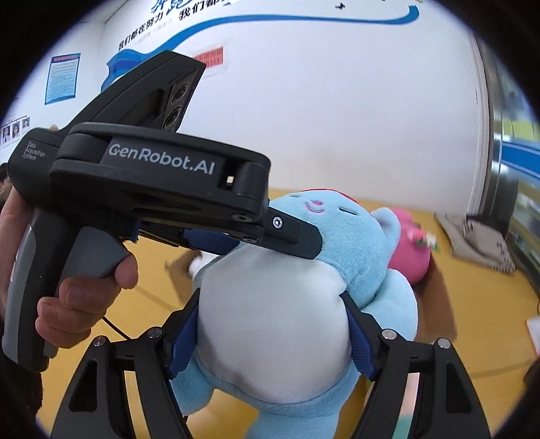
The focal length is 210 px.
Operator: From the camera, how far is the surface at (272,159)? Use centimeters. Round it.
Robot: 94 cm
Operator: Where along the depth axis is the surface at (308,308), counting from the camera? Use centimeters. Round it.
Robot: 9 cm
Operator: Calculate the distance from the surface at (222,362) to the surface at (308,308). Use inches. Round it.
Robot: 2 in
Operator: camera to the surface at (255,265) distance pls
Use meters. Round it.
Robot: 0.10 m
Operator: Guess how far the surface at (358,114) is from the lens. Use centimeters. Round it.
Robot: 70 cm
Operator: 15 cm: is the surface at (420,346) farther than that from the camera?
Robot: nope
